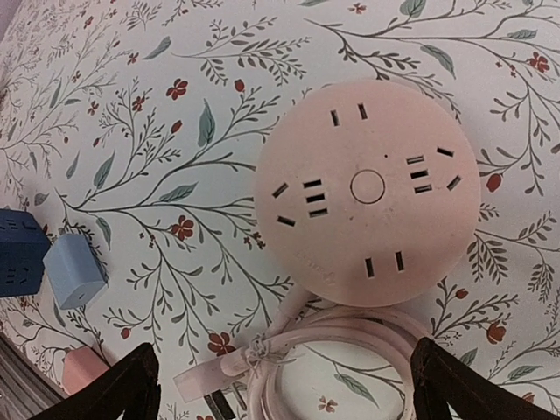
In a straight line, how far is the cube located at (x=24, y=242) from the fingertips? 23 cm
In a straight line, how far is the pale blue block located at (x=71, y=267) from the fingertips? 16 cm
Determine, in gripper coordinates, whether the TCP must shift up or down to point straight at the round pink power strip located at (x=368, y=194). up
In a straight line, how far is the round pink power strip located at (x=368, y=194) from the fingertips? 7 cm
